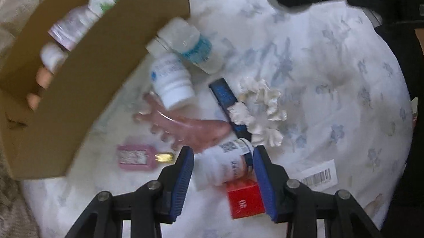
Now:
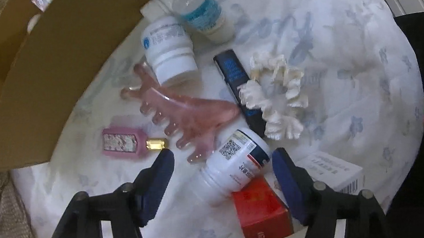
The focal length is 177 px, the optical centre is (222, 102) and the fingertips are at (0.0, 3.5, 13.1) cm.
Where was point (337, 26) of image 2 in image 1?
[314, 47]
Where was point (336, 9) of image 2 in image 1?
[313, 31]
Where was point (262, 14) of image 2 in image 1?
[247, 45]
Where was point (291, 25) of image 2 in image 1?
[273, 51]
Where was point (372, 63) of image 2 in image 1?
[350, 75]
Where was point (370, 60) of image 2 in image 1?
[348, 73]
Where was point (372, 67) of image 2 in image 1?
[350, 79]
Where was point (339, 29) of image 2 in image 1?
[316, 49]
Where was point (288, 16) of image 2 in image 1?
[270, 43]
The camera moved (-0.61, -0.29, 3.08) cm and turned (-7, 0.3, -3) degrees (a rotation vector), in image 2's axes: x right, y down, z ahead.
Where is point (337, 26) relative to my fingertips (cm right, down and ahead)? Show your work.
In image 1: (314, 47)
Lens distortion: too large to triangulate
Depth by eye ≈ 13.8 cm
Right of the camera ≈ 11.6 cm
Down from the camera ≈ -7.7 cm
From the fingertips = (right, down, depth) - fingertips = (11.6, -7.7, 13.8) - (0.0, 3.5, 13.1) = (11.6, -11.2, 0.7) cm
If I closed now, would that point be between the fingertips? no
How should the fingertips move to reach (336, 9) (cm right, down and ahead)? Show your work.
In image 1: (313, 31)
Lens distortion: too large to triangulate
Depth by eye ≈ 14.1 cm
Right of the camera ≈ 12.2 cm
Down from the camera ≈ -10.0 cm
From the fingertips = (right, down, depth) - fingertips = (12.2, -10.0, 14.1) - (0.0, 3.5, 13.1) = (12.2, -13.5, 1.0) cm
If I closed now, would that point be between the fingertips? no
